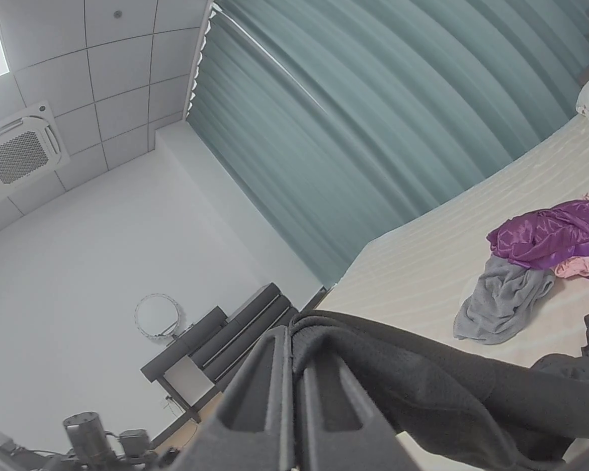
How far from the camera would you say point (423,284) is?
34.8 in or so.
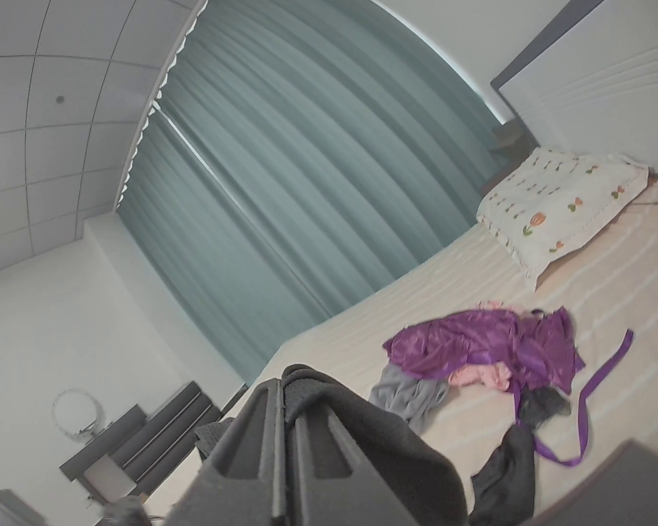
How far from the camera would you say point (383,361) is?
31.2 in or so.
